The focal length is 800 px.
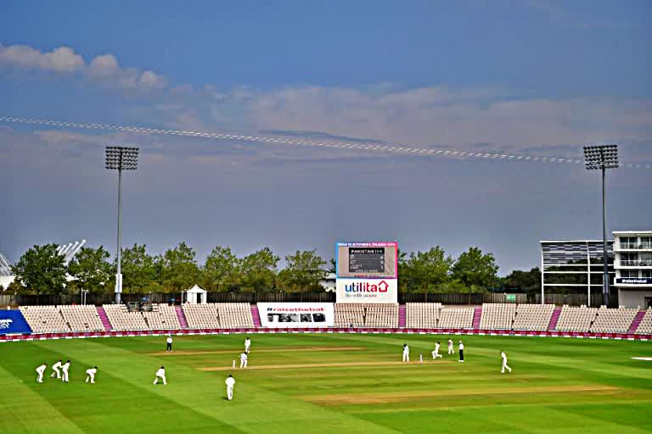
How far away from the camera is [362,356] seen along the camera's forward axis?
202ft

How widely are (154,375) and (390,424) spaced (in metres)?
20.7

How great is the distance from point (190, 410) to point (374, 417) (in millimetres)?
8324

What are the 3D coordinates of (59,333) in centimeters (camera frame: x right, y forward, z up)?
(-2638, 7975, -1157)

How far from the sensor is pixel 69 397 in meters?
39.5

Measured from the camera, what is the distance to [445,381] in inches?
1836

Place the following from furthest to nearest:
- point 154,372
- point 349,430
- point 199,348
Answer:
point 199,348
point 154,372
point 349,430

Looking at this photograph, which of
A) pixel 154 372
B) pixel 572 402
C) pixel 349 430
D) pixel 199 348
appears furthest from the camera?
pixel 199 348

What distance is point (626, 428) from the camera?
107 ft

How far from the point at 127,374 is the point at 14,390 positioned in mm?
8407

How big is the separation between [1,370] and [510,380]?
31.6 m

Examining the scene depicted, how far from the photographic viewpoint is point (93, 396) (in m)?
40.2

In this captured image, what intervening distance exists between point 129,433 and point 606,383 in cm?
2834

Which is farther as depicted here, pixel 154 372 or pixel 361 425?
pixel 154 372

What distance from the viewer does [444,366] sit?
54062 millimetres

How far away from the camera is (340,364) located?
55156mm

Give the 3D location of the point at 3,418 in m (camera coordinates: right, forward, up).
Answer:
(-13.59, 33.94, -8.50)

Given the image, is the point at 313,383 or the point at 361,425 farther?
the point at 313,383

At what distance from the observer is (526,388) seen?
43.7m

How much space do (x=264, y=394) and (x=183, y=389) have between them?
477cm

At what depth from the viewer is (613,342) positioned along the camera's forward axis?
259ft

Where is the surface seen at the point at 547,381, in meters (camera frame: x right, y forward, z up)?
(12.85, 46.75, -9.59)
